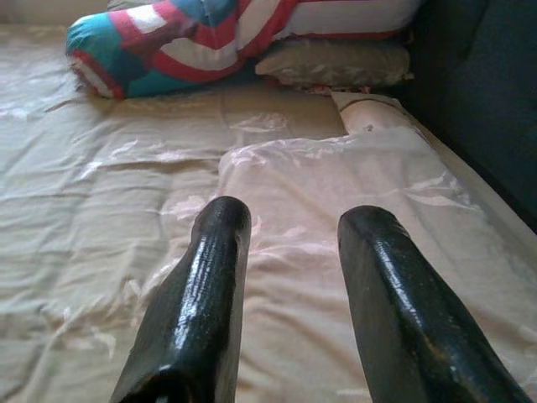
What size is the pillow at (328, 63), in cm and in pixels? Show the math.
Real size ≈ 39.2 cm
Opposite edges: (260, 61), (409, 66)
Size in the image = √((409 − 260)² + (66 − 61)²) = 149 px
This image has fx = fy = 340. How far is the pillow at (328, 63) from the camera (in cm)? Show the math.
Depth = focal length × real size ÷ size in the image = 340 × 39.2 ÷ 149 = 89.4 cm
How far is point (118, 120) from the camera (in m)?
0.766
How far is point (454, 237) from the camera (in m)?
0.393
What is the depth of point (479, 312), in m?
0.319
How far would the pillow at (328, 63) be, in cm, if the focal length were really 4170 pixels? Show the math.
Depth = focal length × real size ÷ size in the image = 4170 × 39.2 ÷ 149 = 1097.1 cm
